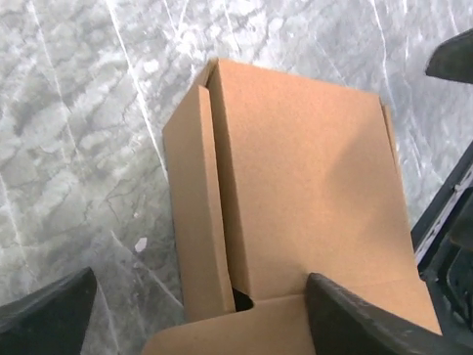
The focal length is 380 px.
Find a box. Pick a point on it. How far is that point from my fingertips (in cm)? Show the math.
Where the fingertips would meet: pixel (198, 279), depth: about 14.9 cm
Box: pixel (285, 182), depth: about 15.9 cm
Forward = object depth - fingertip depth = 15.9 - 14.9 = 1.0 cm
Right of the fingertips: about 3.6 cm
Down from the fingertips: about -3.9 cm
Total distance = sqrt(forward^2 + right^2 + down^2) = sqrt(1.0^2 + 3.6^2 + (-3.9)^2) = 5.4 cm
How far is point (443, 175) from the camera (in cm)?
33.8
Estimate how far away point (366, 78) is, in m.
0.299
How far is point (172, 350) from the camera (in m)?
0.120
